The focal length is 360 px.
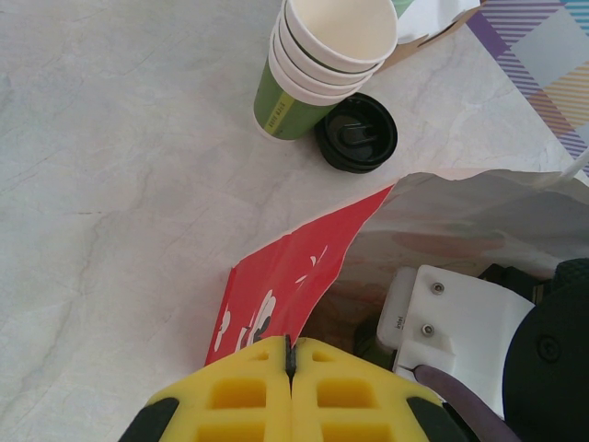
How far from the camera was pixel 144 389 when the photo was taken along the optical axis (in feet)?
0.956

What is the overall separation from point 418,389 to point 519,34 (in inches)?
27.83

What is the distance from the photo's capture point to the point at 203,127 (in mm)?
366

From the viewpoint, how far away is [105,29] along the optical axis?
357 mm

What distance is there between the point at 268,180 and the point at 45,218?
20.1cm

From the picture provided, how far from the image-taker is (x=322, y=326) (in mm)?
326

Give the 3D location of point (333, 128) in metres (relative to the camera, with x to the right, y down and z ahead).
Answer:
(0.048, -0.101, 0.388)

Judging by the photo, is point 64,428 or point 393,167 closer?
point 64,428

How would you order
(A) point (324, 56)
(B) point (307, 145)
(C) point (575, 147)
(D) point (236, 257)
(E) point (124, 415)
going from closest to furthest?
(A) point (324, 56)
(E) point (124, 415)
(D) point (236, 257)
(B) point (307, 145)
(C) point (575, 147)

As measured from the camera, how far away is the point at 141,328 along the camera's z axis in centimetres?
30.2

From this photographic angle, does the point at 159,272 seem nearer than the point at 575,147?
Yes

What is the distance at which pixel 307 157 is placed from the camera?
0.399 meters

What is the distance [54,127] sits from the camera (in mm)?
318

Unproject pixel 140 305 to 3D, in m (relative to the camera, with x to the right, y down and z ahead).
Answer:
(-0.127, 0.071, 0.306)

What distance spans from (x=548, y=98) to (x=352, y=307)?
547mm

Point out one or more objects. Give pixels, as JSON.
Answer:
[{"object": "bag", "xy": [294, 276]}]

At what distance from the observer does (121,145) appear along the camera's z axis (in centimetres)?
33.4

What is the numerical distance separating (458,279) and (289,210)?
23.2cm
